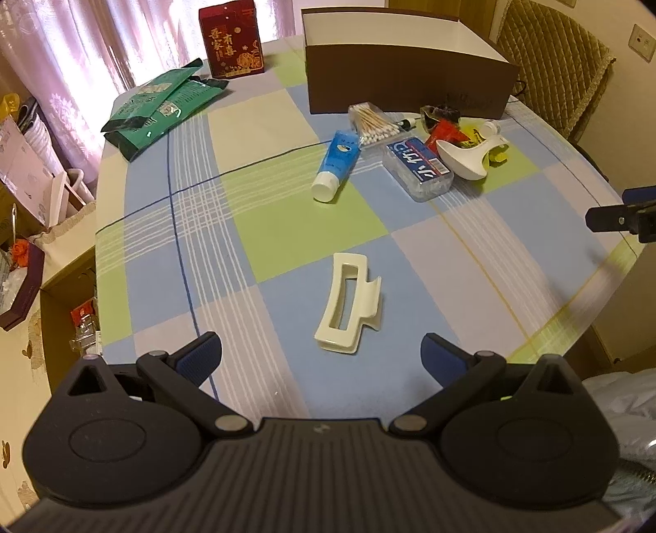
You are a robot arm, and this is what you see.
Question: Checking: how far is the spot at pixel (x=493, y=486) from the red box seen at (x=231, y=39)?
Answer: ~62.9 cm

Question: Which is more close to camera, the red box seen at (x=231, y=39) or the spot at pixel (x=349, y=376)?
Answer: the spot at pixel (x=349, y=376)

Question: Work out how far the spot at pixel (x=521, y=194) is from the camera's viewpoint.
Answer: ~34.2 cm

